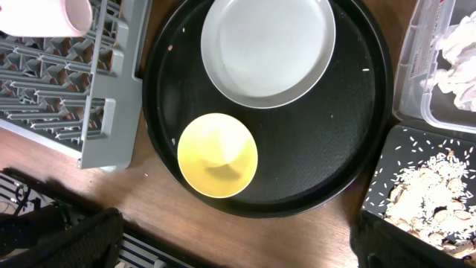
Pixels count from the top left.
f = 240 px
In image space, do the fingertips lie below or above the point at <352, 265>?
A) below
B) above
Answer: B
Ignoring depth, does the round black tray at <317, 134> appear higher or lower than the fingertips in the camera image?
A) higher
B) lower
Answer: A
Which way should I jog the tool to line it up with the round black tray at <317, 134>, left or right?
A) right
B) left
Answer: A
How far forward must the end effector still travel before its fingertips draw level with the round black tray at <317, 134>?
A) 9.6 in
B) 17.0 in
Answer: A
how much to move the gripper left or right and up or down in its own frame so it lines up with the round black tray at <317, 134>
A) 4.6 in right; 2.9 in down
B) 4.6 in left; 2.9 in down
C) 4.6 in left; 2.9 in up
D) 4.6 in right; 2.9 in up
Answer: A
